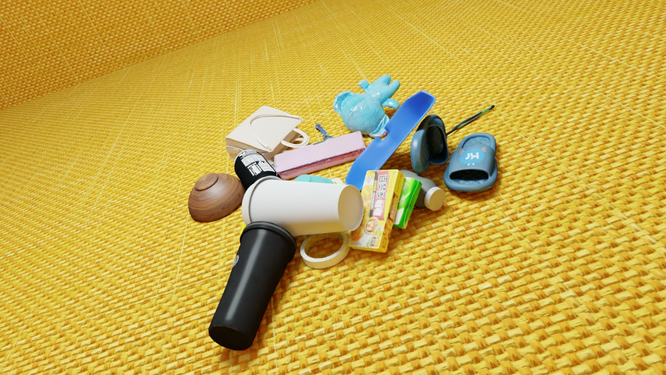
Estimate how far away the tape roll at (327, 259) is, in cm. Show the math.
Opposite edges: (299, 249), (349, 249)
Physical size parallel to the image plane ≈ 9.4 cm
Size in pixels = 349 - 299 = 50 px
Focal length ≈ 480 px
Distance from the camera = focal length · physical size / size in pixels = 480 · 9.4 / 50 = 90.2 cm
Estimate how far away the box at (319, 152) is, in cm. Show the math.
Opposite edges: (274, 169), (364, 142)
Physical size parallel to the image plane ≈ 23.2 cm
Size in pixels = √((364 - 274)² + (169 - 142)²) = 94 px
Distance from the camera = focal length · physical size / size in pixels = 480 · 23.2 / 94 = 118.5 cm
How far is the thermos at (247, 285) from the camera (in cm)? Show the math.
Opposite edges: (276, 224), (222, 346)
Physical size parallel to the image plane ≈ 22.8 cm
Size in pixels = √((276 - 222)² + (346 - 224)²) = 133 px
Distance from the camera = focal length · physical size / size in pixels = 480 · 22.8 / 133 = 82.3 cm
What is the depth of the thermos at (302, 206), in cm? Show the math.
Opposite edges: (242, 202), (362, 215)
Physical size parallel to the image plane ≈ 23.1 cm
Size in pixels = √((362 - 242)² + (215 - 202)²) = 121 px
Distance from the camera = focal length · physical size / size in pixels = 480 · 23.1 / 121 = 91.6 cm
